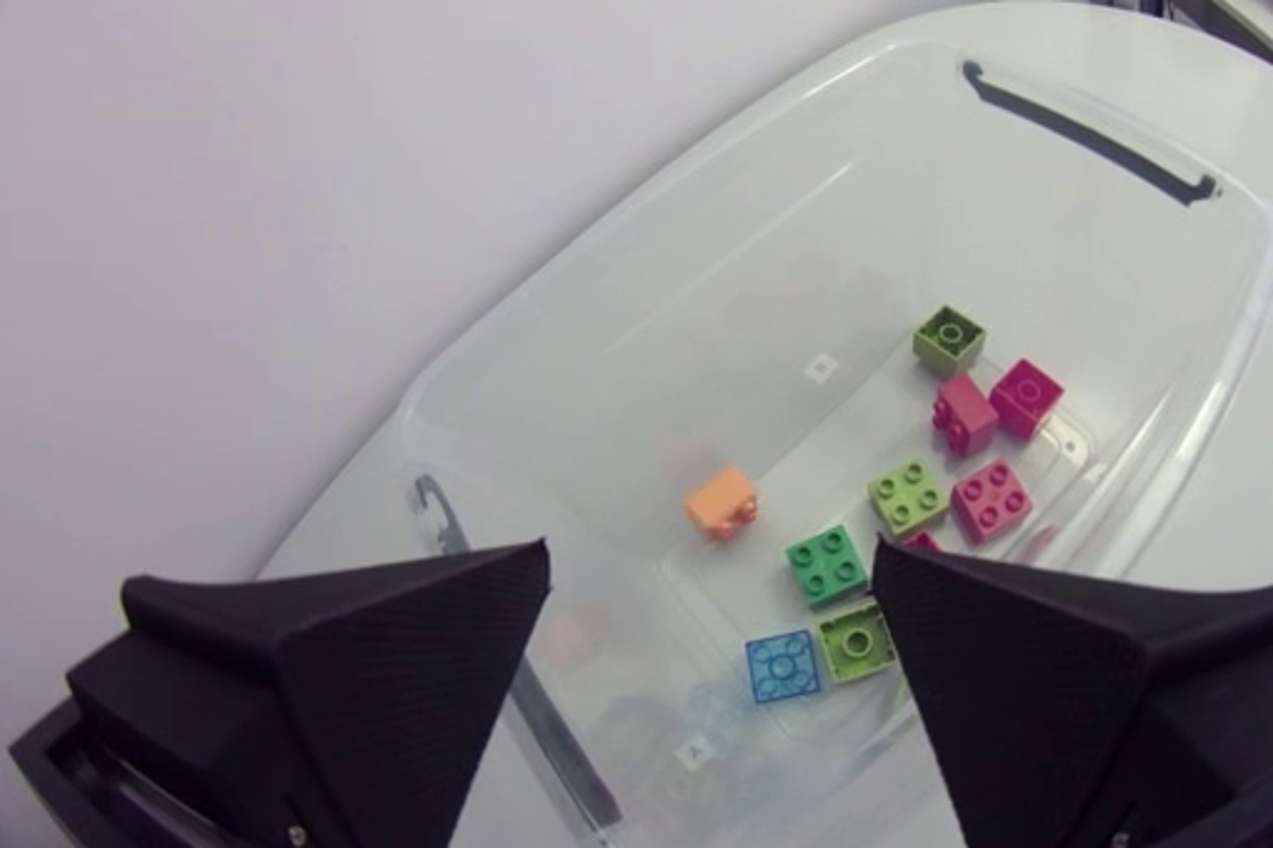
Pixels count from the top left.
teleop here, will the orange brick fit between the pads at 8 cm open? (yes/no) yes
